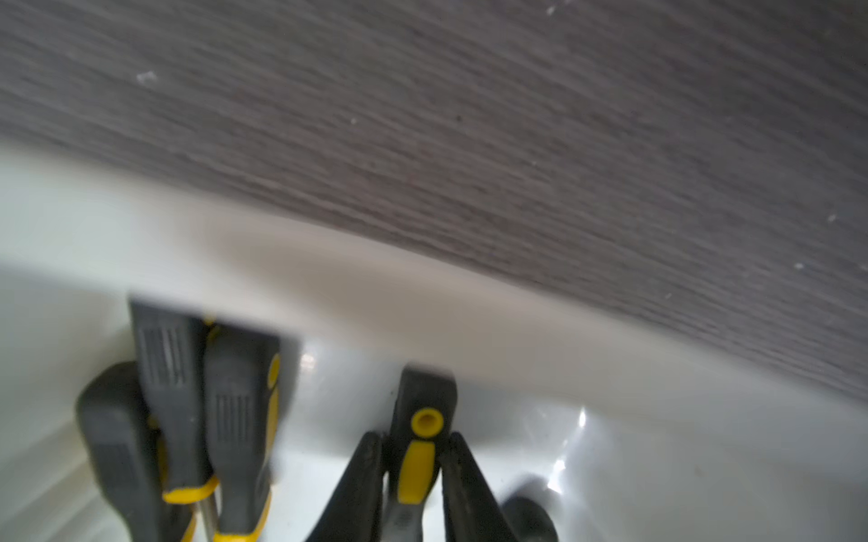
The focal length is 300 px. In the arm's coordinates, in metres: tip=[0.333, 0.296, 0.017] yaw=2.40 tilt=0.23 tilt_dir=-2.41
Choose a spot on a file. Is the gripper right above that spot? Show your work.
File: pixel (425, 399)
Spot straight below the gripper: (420, 446)
Error right in the picture ≈ 0.000 m
Error up in the picture ≈ 0.023 m
Picture right, in the arm's axes = (cos(yaw), sin(yaw)) = (cos(2.40), sin(2.40)) = (-0.737, 0.675)
Picture up, in the arm's axes = (-sin(yaw), cos(yaw)) = (-0.675, -0.737)
Move = error right × picture right + error up × picture up = 0.000 × (-0.737, 0.675) + 0.023 × (-0.675, -0.737) = (-0.016, -0.017) m
Target = tip + move = (0.333, 0.296) + (-0.016, -0.017) = (0.317, 0.279) m
Length of the move = √((-0.016)² + (-0.017)²) = 0.023 m
Lined up (within 0.02 m)? 0.023 ≥ 0.02, so no
